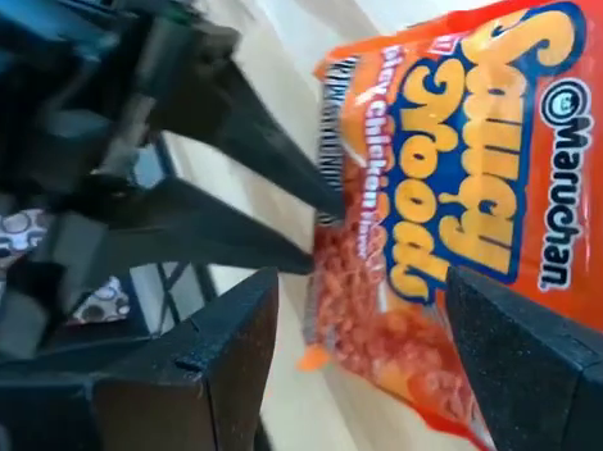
> Where is the red Maruchan packet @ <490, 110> relative to my fingertips, in my own frame?
0.033 m to the right, 0.043 m up and 0.020 m forward
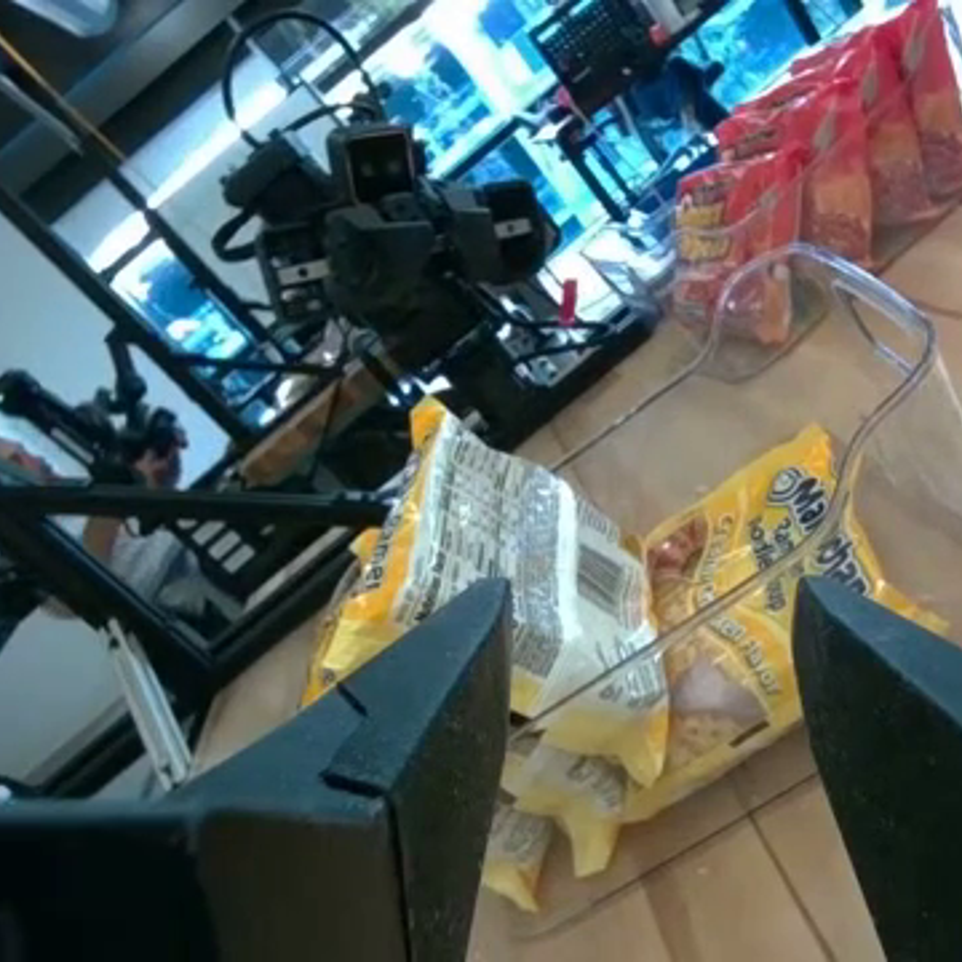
> Where is the yellow Maruchan packet @ <522, 832> relative to my fingertips, in my own frame?
0.033 m to the left, 0.171 m down and 0.150 m forward
